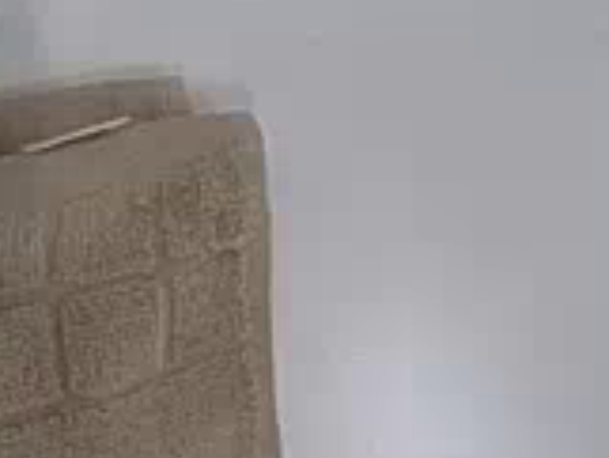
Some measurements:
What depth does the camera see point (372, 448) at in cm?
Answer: 30 cm
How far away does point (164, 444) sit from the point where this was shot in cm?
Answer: 23 cm
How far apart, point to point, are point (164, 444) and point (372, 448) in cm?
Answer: 9 cm
